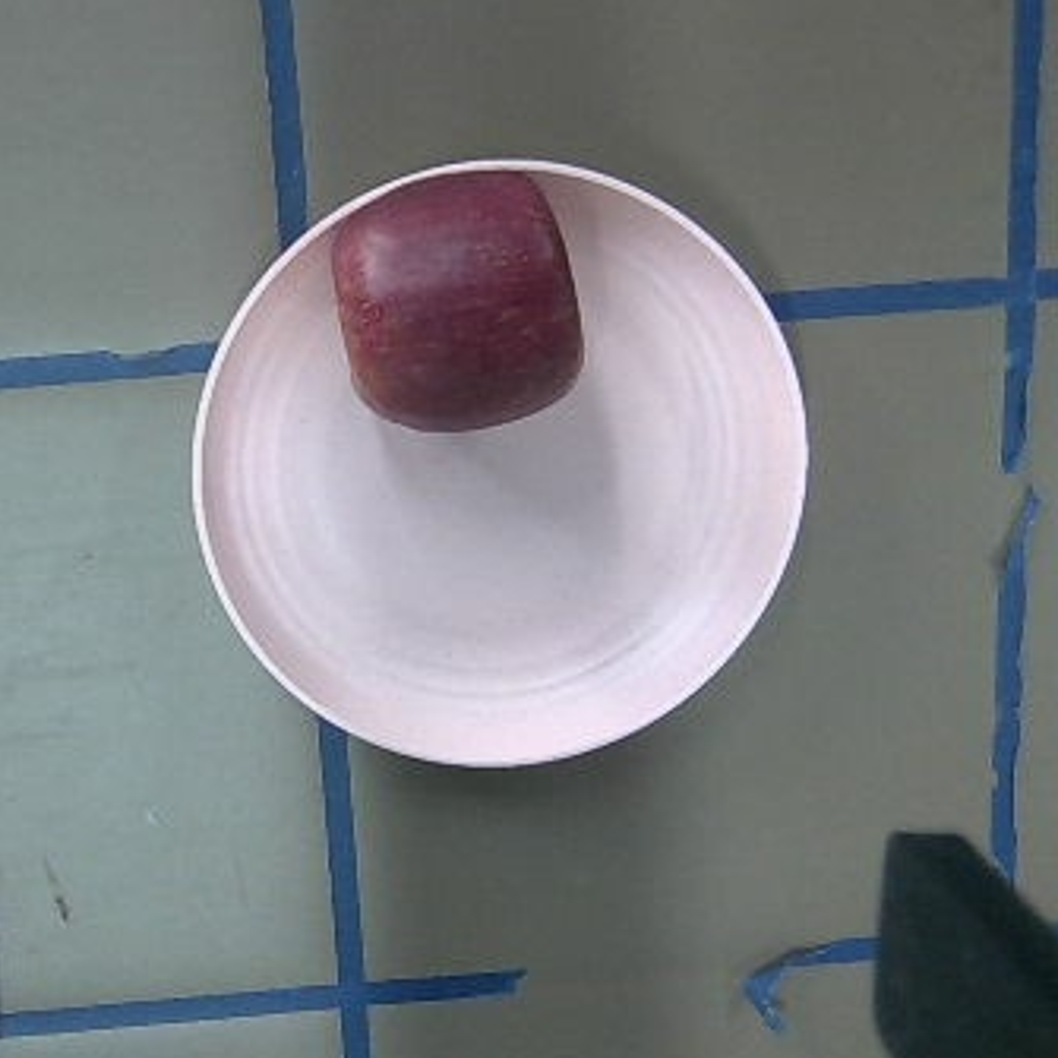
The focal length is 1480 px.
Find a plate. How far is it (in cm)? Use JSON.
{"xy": [519, 623], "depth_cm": 50.1}
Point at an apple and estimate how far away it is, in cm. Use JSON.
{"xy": [459, 301], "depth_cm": 40.3}
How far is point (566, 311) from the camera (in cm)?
40.7
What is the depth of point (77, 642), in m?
0.507
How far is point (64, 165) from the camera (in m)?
0.471
